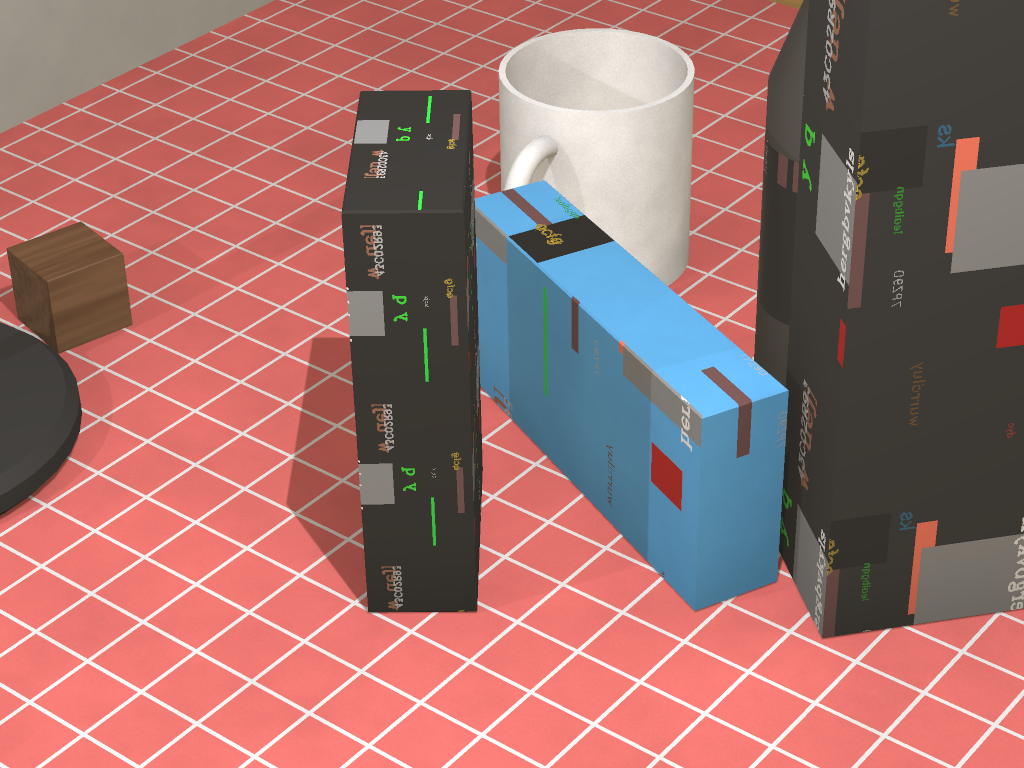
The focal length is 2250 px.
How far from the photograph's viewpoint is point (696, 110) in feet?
3.841

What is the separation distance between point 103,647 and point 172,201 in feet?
1.103

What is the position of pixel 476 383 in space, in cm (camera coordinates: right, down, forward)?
(-1.3, 0.0, 84.1)

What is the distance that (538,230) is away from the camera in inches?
35.11

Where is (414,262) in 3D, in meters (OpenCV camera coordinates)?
(-0.032, -0.040, 0.748)

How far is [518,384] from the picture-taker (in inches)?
36.16

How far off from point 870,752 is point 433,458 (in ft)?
0.597

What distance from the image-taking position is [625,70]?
40.86 inches

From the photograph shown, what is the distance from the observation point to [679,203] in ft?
3.304

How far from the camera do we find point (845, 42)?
70.5 centimetres

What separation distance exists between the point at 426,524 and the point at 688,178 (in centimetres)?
27.1

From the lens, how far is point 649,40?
102.3 cm

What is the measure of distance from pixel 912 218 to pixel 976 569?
154 millimetres

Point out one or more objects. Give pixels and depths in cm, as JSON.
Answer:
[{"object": "box", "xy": [415, 347], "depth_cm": 76.7}]

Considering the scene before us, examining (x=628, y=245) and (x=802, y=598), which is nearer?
(x=802, y=598)

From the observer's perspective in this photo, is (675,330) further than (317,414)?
No

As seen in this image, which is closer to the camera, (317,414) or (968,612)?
(968,612)

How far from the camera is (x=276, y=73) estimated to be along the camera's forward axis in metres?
1.216
